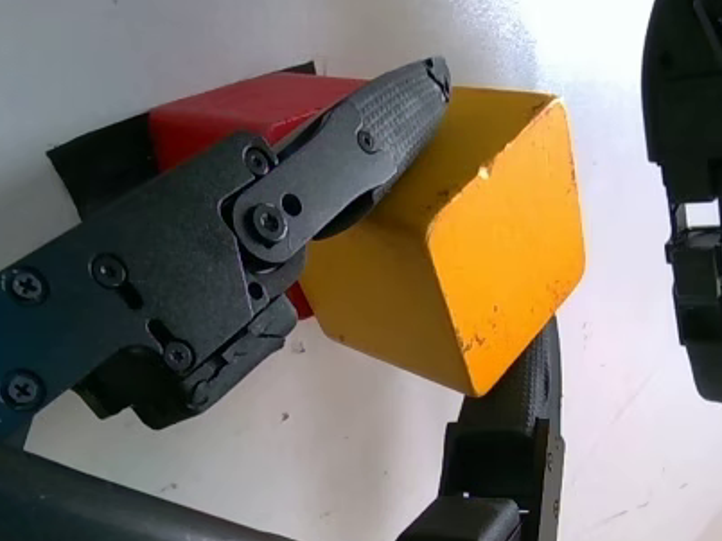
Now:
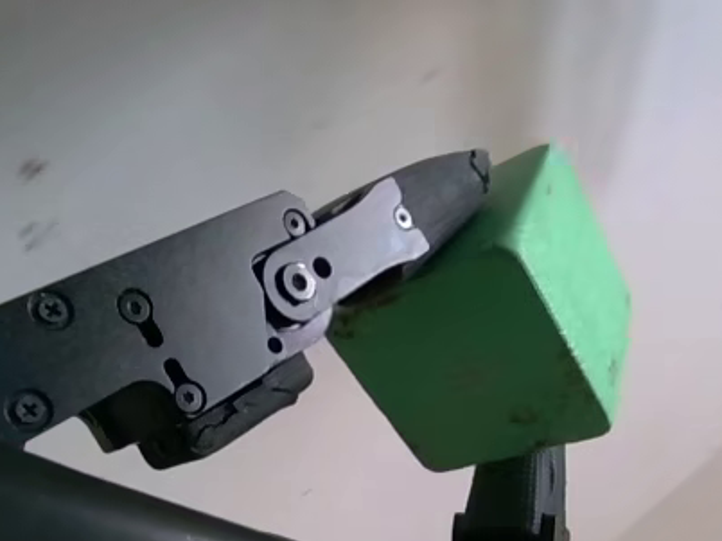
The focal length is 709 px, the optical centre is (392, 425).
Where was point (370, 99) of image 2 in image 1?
[224, 435]
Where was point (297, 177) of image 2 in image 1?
hidden
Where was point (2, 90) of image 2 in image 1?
out of view
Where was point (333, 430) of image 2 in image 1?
out of view
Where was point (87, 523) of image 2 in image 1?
on the gripper
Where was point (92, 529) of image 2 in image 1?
on the gripper
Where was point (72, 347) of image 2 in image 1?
on the gripper
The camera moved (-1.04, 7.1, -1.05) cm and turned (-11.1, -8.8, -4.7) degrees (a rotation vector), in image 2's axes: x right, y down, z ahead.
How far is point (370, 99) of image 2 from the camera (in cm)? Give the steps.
In image 1: (224, 435)
Lens distortion: small
With the camera's turn undone = (224, 435) rotated by (11.1, 8.8, 4.7) degrees = (339, 288)
Shift in y = 288 - 99 = 189 px
Pixels from centre = 288 - 425 = -137 px
Depth = (focal length · move down - pixels from centre · move ahead) / shift = (709 · 7.1 - (-137) · (-1.05)) / 189 = (5033.9 - 143.85) / 189 = 4890.05 / 189 = 25.9 cm
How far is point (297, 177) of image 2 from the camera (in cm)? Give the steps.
In image 1: hidden, so can't triangulate
Estimated depth ≈ 25.4 cm
